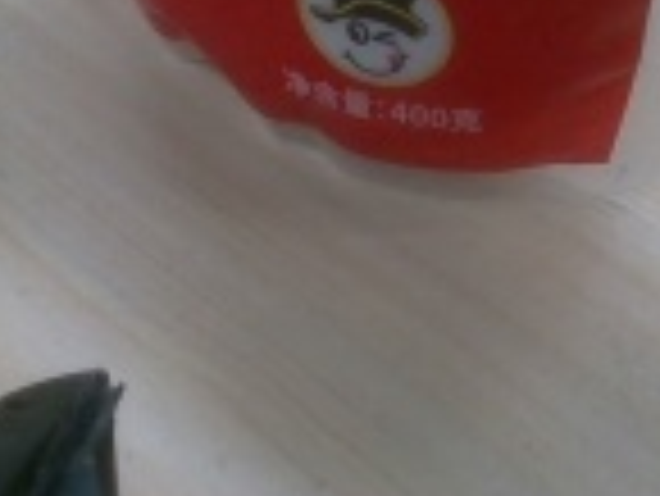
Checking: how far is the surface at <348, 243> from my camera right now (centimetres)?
About 16.9 cm from the camera.

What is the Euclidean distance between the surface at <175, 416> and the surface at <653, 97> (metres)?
Estimated: 0.108 m.

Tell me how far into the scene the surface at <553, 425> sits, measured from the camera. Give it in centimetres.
Around 14.8 cm.

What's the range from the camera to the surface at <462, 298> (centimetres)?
The depth is 16.2 cm.

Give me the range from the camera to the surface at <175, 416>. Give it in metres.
The surface at <175, 416> sits about 0.149 m away.

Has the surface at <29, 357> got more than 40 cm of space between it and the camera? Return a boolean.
false

